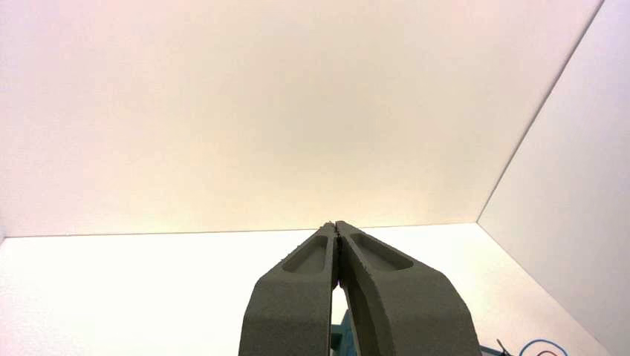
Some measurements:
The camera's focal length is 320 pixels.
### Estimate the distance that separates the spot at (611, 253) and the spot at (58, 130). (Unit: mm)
1042 millimetres.

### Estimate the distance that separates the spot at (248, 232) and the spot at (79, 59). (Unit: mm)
444 millimetres.

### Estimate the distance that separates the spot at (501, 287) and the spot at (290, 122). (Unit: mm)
614 millimetres.

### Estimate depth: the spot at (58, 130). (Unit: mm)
512 millimetres.

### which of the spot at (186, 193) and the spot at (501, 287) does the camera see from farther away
The spot at (501, 287).

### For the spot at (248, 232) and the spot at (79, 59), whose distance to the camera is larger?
The spot at (248, 232).

